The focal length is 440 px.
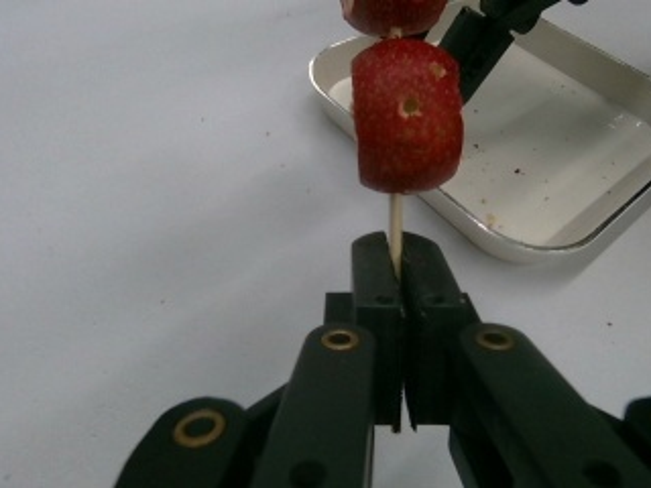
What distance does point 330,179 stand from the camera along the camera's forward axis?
0.19 metres

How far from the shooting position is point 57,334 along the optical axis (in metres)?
0.15

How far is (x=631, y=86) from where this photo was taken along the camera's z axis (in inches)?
8.78

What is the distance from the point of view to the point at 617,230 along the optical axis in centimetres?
18.1

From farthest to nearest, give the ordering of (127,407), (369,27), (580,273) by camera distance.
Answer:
(580,273) > (127,407) > (369,27)

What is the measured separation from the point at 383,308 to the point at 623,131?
211 mm

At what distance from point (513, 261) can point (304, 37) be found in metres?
0.18

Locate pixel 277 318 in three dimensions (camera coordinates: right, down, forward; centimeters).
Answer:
(-1.6, 2.5, 15.3)

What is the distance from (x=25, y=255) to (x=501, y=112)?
218mm

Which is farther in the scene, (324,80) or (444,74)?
(324,80)

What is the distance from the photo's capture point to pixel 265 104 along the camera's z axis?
0.22 meters

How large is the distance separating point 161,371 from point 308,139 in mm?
118

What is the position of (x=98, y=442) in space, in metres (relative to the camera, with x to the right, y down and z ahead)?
(-0.065, 0.057, 0.128)

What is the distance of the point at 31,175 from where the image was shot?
0.19m

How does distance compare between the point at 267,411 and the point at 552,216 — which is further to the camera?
the point at 552,216

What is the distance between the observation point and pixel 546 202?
0.609ft

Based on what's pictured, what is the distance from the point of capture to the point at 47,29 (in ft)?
0.82

